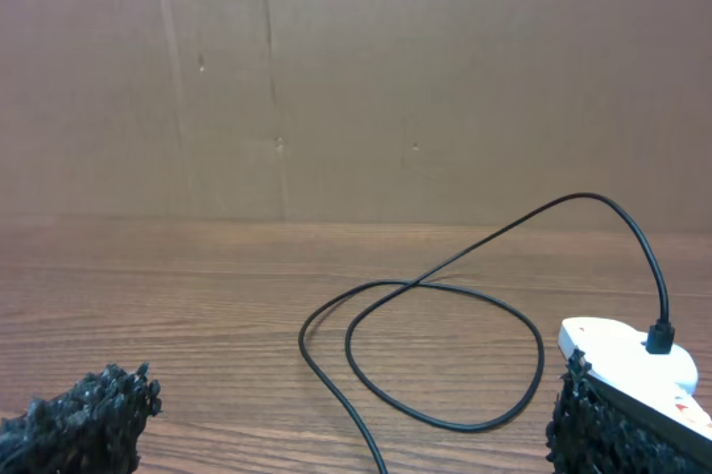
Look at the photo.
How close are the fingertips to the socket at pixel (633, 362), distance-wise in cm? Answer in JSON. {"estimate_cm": 27.3}
